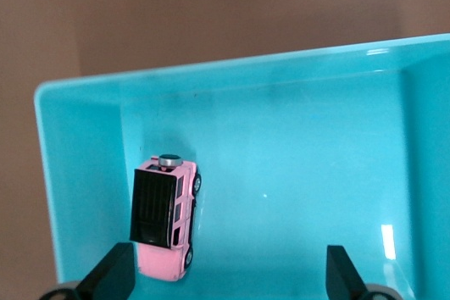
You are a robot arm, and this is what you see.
Before approaching the pink jeep toy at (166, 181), how far must I move horizontally and vertically to be lined up? Roughly is fine. 6 cm to the left and 0 cm up
Before approaching the turquoise bin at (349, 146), how far must I move horizontally and vertically to be lined up? Roughly is fine. 10 cm to the right and 3 cm up
How far ahead, along the approach direction, is the turquoise bin from the gripper fingers? Roughly is fine. 13 cm
Along the tool's pointing axis, how far past the tip is the pink jeep toy? Roughly is fine. 12 cm
